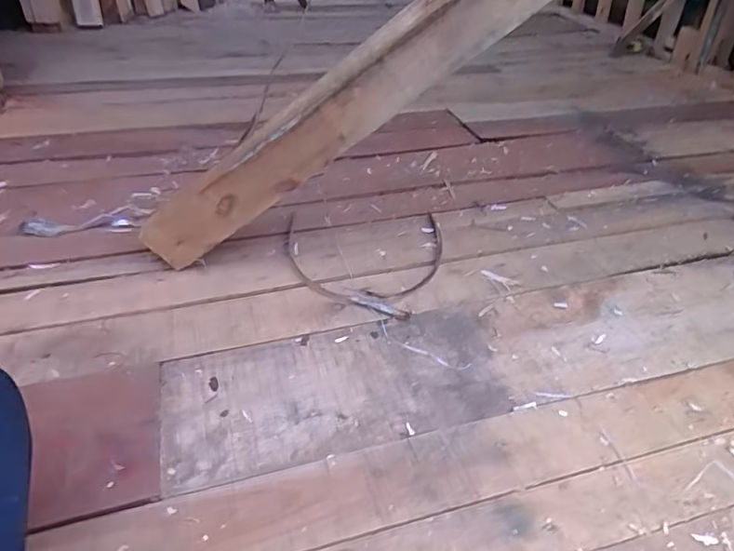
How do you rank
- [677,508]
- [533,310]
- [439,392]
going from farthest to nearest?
1. [533,310]
2. [439,392]
3. [677,508]

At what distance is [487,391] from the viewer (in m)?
0.664

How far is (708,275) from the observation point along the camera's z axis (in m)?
0.874

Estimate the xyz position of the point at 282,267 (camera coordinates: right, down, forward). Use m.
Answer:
(-0.138, -0.013, 0.870)

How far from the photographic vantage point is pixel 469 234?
0.958m

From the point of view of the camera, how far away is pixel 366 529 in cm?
51.7

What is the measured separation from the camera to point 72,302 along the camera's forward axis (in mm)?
780

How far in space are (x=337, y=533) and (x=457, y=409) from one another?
207 mm

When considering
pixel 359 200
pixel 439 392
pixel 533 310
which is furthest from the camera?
pixel 359 200

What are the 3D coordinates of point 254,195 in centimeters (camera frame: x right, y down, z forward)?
(-16.8, -11.8, 79.2)

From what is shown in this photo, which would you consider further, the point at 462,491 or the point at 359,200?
the point at 359,200

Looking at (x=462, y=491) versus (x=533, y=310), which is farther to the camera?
(x=533, y=310)

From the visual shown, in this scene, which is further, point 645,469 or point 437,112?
point 437,112

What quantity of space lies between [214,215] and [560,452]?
1.848 feet

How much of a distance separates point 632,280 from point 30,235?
1.006 meters

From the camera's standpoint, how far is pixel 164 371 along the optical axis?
0.685m

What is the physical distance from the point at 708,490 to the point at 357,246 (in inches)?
23.31

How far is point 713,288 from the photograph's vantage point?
845 millimetres

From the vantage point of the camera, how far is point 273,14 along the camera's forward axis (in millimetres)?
2646

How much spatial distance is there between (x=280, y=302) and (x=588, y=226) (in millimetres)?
591

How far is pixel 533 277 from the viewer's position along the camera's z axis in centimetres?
85.4

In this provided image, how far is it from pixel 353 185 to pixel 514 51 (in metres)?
1.212

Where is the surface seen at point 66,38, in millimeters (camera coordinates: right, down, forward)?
(-1146, -903, 2030)
